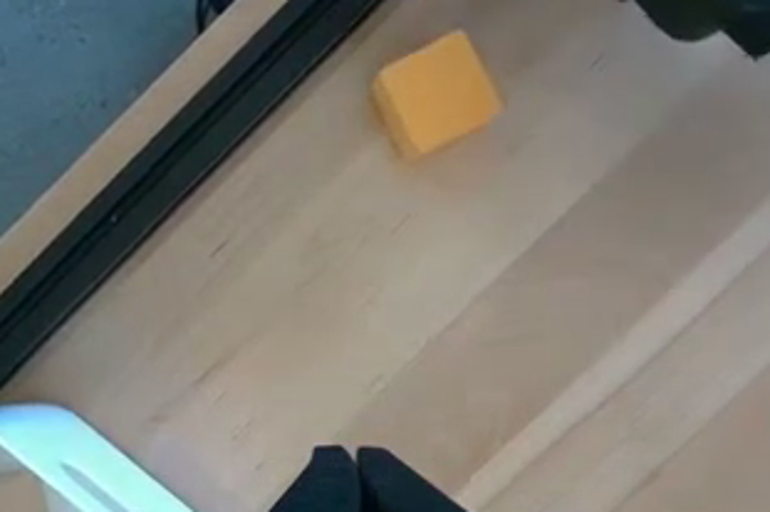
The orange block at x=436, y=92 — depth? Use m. 0.261 metres
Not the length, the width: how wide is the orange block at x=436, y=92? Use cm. 3.6 centimetres
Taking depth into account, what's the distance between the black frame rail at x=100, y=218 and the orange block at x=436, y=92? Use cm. 12.2 centimetres
